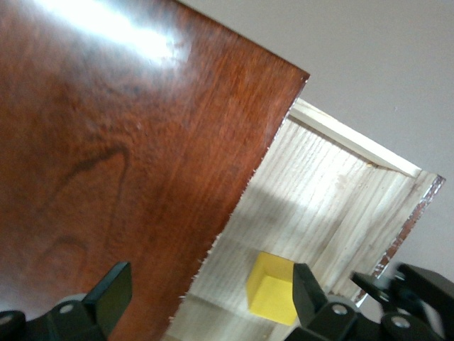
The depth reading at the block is 277mm.
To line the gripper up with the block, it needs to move 50mm right.
